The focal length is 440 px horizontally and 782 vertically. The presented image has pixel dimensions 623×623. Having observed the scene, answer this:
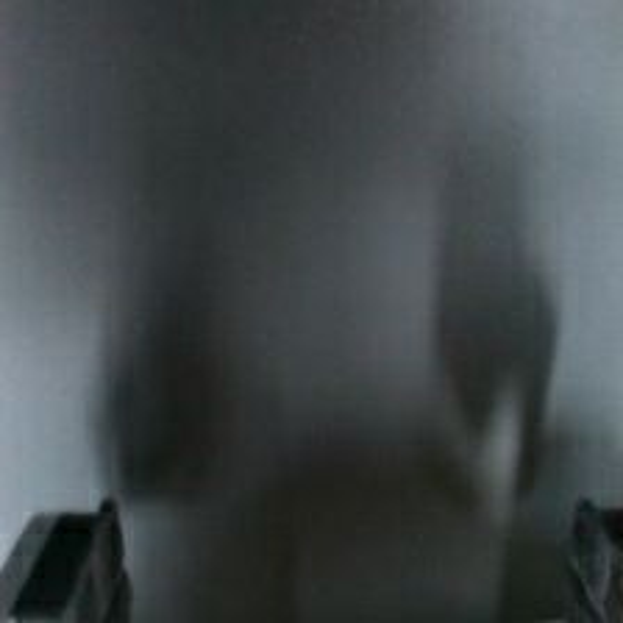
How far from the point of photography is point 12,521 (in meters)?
0.09

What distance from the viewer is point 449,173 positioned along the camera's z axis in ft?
0.26

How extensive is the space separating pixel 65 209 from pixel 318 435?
0.05 m

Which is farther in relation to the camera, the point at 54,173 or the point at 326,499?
the point at 326,499

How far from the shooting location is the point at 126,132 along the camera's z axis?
0.07 m

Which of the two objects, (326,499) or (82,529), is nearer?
(82,529)

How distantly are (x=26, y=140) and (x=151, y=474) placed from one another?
0.04 metres

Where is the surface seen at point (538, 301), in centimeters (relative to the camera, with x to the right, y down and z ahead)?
(4.4, -0.1, 8.6)

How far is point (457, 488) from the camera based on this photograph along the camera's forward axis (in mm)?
96

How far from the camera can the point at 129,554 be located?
0.09m

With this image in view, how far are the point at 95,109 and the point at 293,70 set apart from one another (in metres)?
0.03

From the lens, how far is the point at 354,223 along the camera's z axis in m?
0.08

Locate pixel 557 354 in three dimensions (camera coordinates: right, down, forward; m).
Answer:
(0.049, 0.006, 0.090)

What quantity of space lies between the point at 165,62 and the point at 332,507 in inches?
2.34

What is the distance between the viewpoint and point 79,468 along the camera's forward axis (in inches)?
3.46

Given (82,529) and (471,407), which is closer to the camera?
(82,529)

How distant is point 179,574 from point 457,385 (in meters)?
0.06

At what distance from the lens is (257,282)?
0.266 ft

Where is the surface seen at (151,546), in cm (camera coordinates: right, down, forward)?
(-3.5, 2.9, 9.4)

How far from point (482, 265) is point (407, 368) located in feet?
0.06

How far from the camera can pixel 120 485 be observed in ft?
0.29
